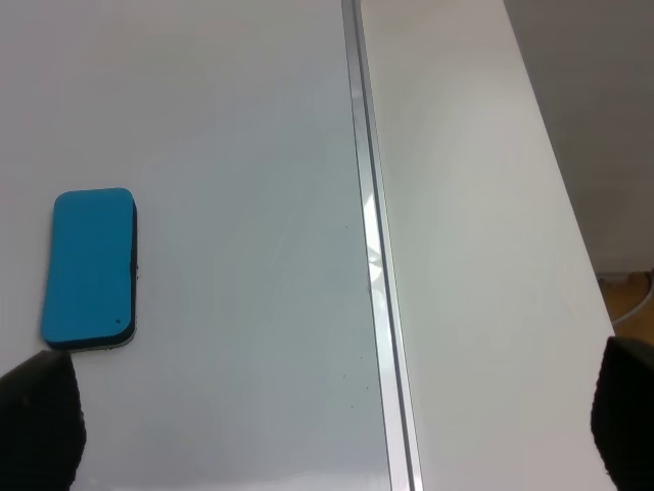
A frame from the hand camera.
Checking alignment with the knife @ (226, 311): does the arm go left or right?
Not visible
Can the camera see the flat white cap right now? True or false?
False
Is the eraser @ (90, 268) leftward or rightward of the gripper?
left
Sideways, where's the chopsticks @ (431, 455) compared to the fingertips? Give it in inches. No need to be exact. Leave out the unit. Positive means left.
Not in frame
